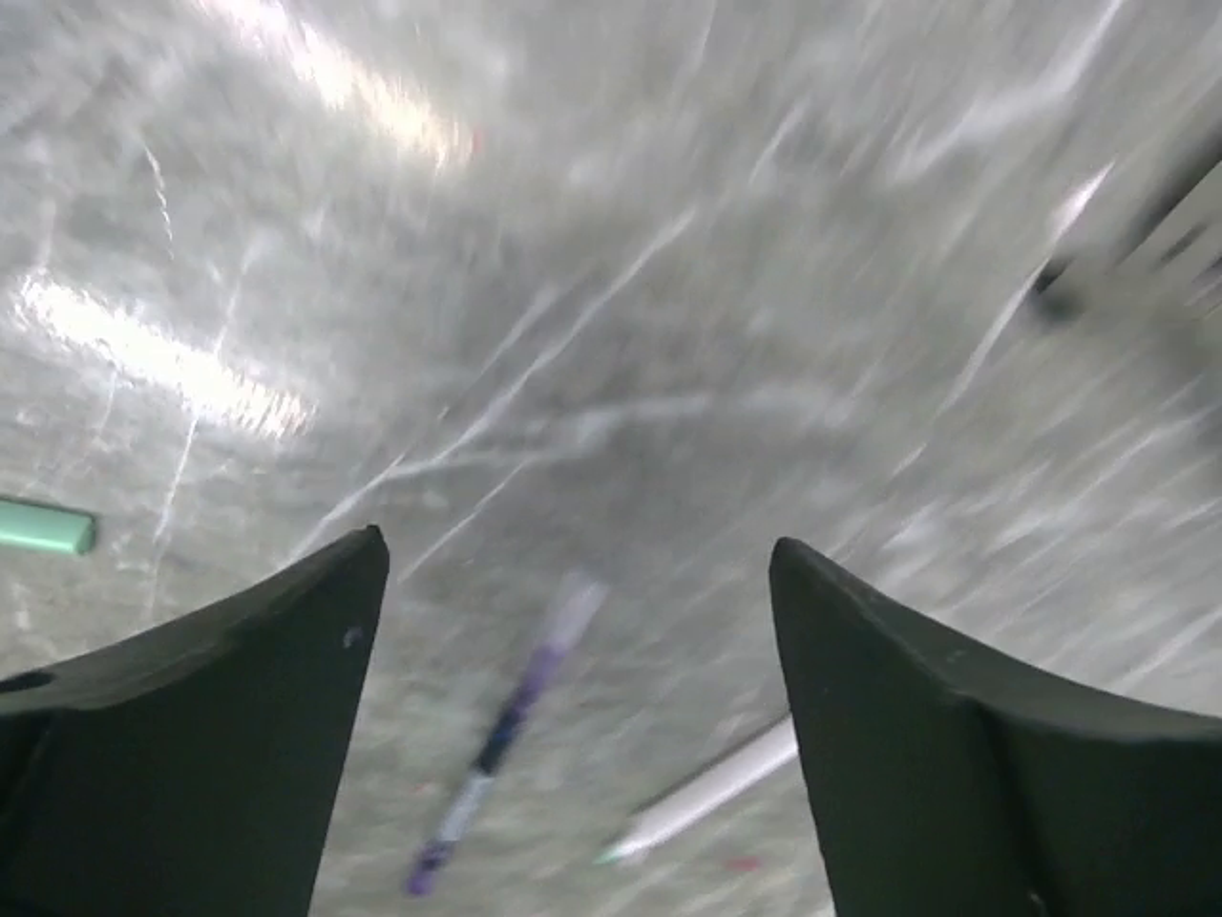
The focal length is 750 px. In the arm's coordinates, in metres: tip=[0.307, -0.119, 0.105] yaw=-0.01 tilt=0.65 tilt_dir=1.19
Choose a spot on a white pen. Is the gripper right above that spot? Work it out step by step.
White pen: pixel (774, 746)
Spot straight below the gripper: (511, 435)
Error right in the picture ~ 0.099 m
Error up in the picture ~ -0.129 m
Picture right, in the arm's axes = (cos(yaw), sin(yaw)) = (cos(-0.01), sin(-0.01)) = (1.000, -0.010)
Picture up, in the arm's axes = (-sin(yaw), cos(yaw)) = (0.010, 1.000)
Move = error right * picture right + error up * picture up = 0.099 * (1.000, -0.010) + (-0.129) * (0.010, 1.000) = (0.098, -0.130) m
Target = tip + move = (0.307, -0.119) + (0.098, -0.130) = (0.405, -0.249) m
Length of the move = sqrt(0.098**2 + (-0.130)**2) = 0.163 m
Lined up (within 0.02 m)? 0.163 >= 0.02, so no
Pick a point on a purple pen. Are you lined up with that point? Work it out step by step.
Purple pen: pixel (579, 597)
Spot straight below the gripper: (511, 435)
Error right in the picture ~ 0.023 m
Error up in the picture ~ -0.060 m
Picture right, in the arm's axes = (cos(yaw), sin(yaw)) = (cos(-0.01), sin(-0.01)) = (1.000, -0.010)
Picture up, in the arm's axes = (-sin(yaw), cos(yaw)) = (0.010, 1.000)
Move = error right * picture right + error up * picture up = 0.023 * (1.000, -0.010) + (-0.060) * (0.010, 1.000) = (0.022, -0.060) m
Target = tip + move = (0.307, -0.119) + (0.022, -0.060) = (0.329, -0.179) m
Length of the move = sqrt(0.022**2 + (-0.060)**2) = 0.064 m
Lined up (within 0.02 m)? 0.064 >= 0.02, so no
